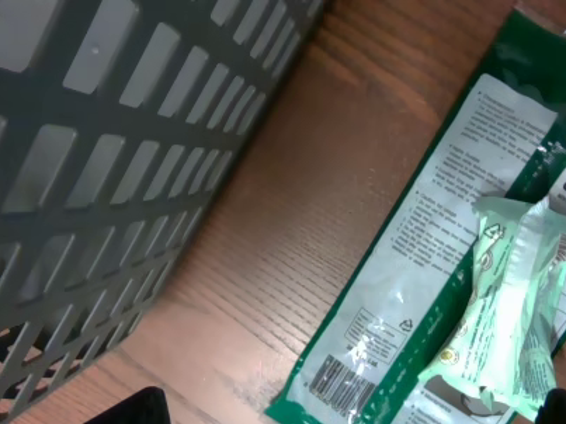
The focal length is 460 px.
How far off is the slatted grey basket at 82,103 from the fingertips in each gripper direction?
[1] left: 66mm, up: 56mm and forward: 49mm
[2] left: 66mm, down: 56mm and forward: 49mm
[3] right: 66mm, down: 56mm and forward: 49mm
[4] right: 66mm, up: 56mm and forward: 49mm
Answer:
1
Compute the lateral displacement of the green packet at 493,364 from the center of the fingertips.
[1] left: 79mm
[2] right: 79mm
Answer:
2
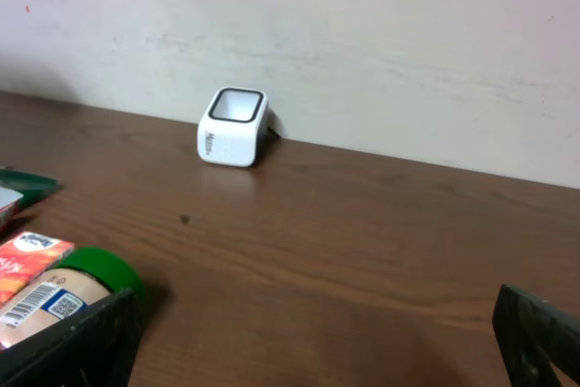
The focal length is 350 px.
Compute the lateral displacement of the orange box at 19,259 from the center of the fingertips.
[1] left: 246mm
[2] right: 246mm
Answer:
1
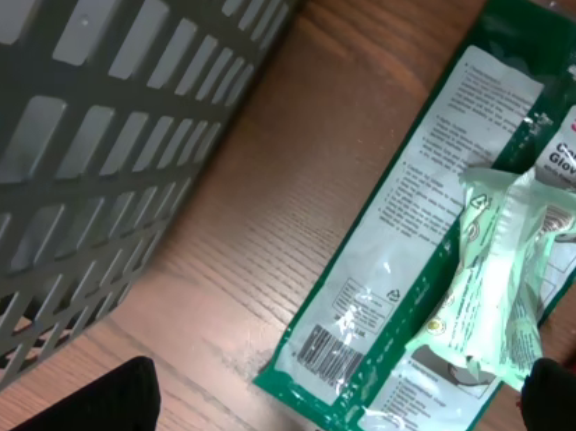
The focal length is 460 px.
Compute the lateral displacement of the slatted grey basket at 71,74 from the center of the fingertips.
[1] right: 66mm
[2] left: 66mm
Answer:
2
